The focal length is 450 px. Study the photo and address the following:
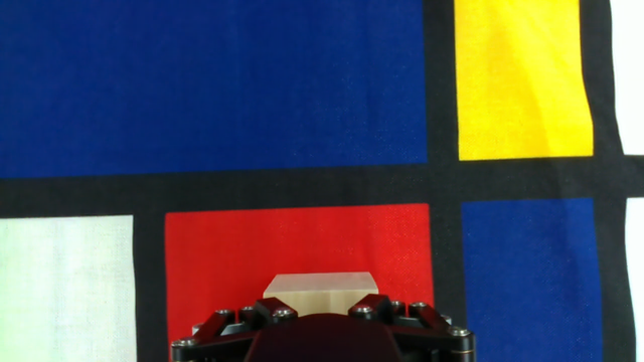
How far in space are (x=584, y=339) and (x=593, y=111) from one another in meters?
0.150

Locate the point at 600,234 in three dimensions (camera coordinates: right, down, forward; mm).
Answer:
(180, 31, 299)

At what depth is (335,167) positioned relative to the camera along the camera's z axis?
0.990ft

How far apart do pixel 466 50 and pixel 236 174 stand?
0.174 metres

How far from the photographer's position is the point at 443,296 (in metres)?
0.298

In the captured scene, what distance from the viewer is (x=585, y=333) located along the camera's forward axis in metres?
0.297

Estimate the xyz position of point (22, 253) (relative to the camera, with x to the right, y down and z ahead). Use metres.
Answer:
(-0.199, 0.044, 0.299)

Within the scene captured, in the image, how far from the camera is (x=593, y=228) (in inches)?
11.78

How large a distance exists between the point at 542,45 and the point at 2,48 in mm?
362

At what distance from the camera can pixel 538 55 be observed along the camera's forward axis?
303mm

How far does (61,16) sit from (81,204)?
0.418 ft

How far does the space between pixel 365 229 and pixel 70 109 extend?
212 millimetres

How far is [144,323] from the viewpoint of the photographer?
297 millimetres

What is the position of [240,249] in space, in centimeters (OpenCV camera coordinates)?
(-5.6, 4.1, 29.9)

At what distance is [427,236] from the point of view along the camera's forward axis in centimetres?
30.0

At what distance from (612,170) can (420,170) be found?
0.414ft

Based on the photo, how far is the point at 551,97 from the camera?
302mm

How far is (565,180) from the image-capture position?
30.0cm
